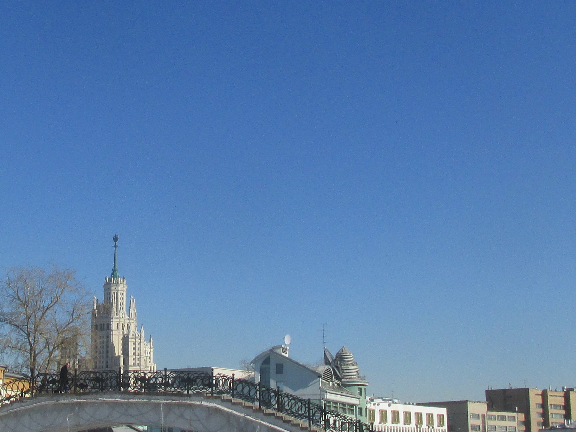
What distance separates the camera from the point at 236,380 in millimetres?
30947

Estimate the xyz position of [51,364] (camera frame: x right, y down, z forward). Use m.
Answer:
(-14.78, 9.35, 60.76)

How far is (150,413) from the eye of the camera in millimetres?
30558

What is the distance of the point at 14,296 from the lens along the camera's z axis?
61.4 meters

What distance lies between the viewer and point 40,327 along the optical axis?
60.8 m

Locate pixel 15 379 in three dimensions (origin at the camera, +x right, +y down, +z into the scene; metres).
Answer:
(-10.93, 6.62, 38.82)

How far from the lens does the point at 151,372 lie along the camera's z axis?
3163cm

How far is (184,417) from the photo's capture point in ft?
99.1

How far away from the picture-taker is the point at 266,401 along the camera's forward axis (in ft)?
99.8

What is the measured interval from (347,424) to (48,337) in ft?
117

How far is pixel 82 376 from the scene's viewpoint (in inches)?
1277

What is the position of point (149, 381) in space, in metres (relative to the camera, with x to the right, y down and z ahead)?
(-4.42, 5.32, 31.47)

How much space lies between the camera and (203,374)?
31.3m
